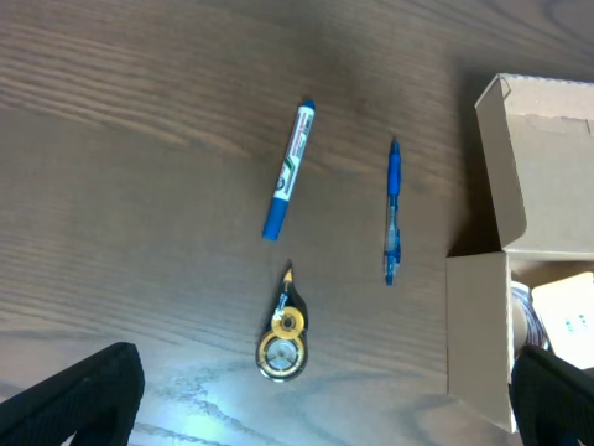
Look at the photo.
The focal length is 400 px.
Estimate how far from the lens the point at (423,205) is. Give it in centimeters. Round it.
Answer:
40 cm
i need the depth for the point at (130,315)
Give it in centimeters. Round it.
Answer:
36 cm
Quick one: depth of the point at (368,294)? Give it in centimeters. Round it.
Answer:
38 cm
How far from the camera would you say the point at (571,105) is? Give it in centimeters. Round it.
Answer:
32 cm
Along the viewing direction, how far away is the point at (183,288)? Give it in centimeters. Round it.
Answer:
37 cm
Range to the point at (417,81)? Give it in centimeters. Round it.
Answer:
42 cm
